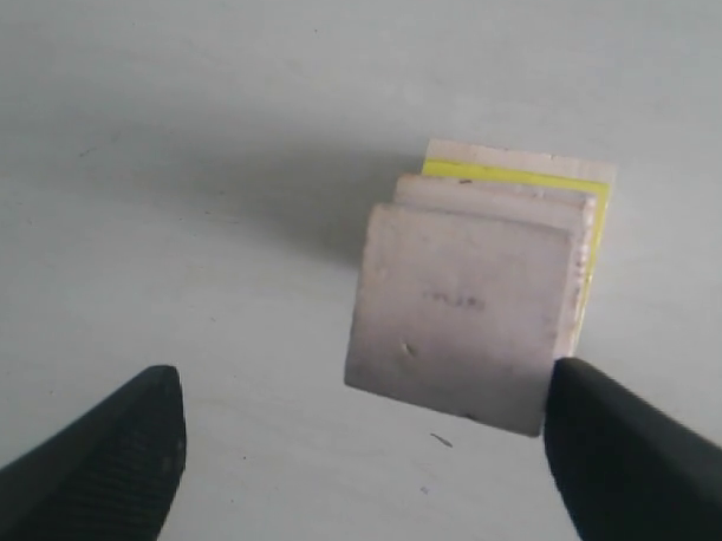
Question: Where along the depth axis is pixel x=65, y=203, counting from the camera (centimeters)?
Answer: About 41.7 cm

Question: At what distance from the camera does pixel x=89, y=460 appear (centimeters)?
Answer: About 8.4 cm

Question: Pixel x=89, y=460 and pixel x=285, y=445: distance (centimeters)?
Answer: About 30.8 cm

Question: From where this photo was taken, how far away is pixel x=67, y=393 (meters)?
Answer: About 0.427 m

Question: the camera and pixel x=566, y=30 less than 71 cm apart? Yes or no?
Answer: Yes

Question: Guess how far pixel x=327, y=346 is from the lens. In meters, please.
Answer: About 0.367 m

